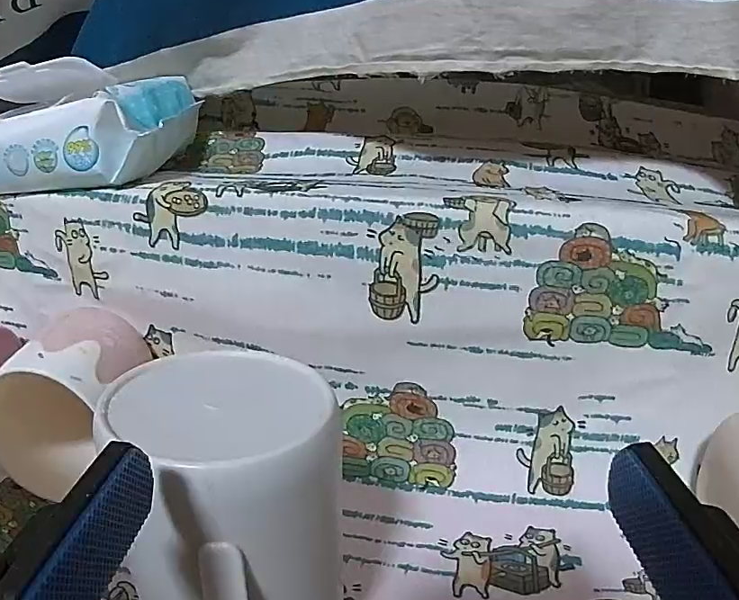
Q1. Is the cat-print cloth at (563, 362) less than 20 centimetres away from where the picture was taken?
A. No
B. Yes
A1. A

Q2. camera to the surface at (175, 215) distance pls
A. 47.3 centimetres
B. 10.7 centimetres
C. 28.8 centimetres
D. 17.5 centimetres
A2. C

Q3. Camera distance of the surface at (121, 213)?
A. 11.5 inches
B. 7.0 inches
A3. A

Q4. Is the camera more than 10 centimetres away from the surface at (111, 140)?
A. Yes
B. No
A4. A

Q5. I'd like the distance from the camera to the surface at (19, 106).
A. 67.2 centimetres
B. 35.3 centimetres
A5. B

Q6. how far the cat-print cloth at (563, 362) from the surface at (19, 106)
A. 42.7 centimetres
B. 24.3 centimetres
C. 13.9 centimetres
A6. A

